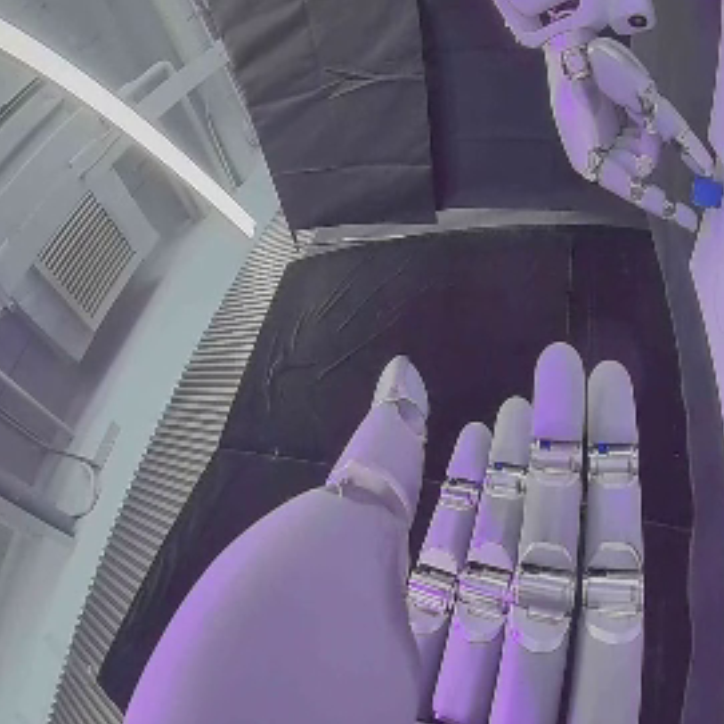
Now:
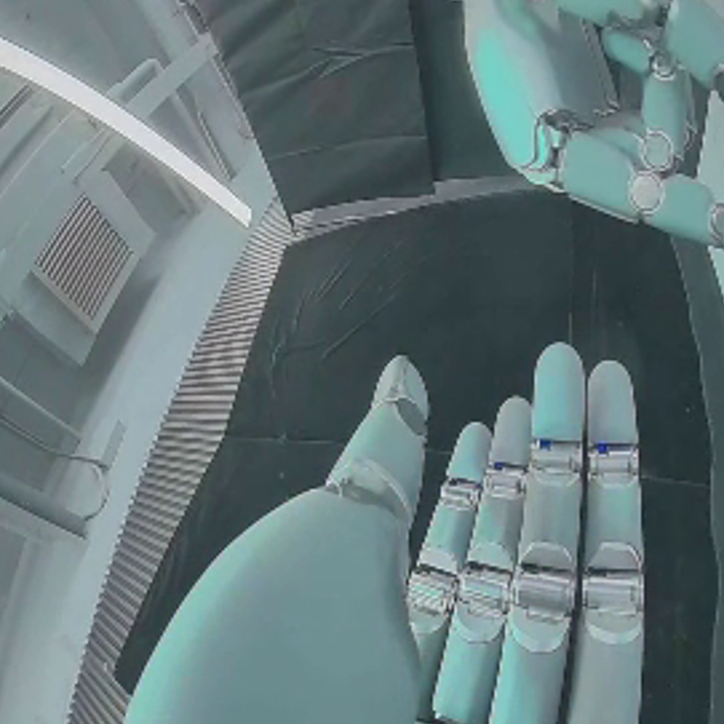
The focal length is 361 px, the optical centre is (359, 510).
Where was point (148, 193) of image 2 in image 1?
[153, 195]
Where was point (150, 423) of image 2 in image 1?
[144, 427]
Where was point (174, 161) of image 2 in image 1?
[182, 167]
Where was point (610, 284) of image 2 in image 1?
[605, 324]
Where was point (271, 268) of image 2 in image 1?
[272, 281]
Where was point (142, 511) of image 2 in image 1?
[133, 516]
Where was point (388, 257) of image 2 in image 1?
[388, 282]
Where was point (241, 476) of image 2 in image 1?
[233, 490]
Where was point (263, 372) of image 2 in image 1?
[259, 387]
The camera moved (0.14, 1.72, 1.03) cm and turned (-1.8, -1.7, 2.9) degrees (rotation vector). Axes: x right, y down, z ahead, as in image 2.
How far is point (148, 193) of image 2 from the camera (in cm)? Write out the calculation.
Match in image 1: (153, 195)
Lens distortion: too large to triangulate
Depth by eye: about 169.5 cm
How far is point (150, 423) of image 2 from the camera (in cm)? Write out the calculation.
Match in image 1: (144, 427)
Lens distortion: too large to triangulate
Depth by eye: about 150.4 cm
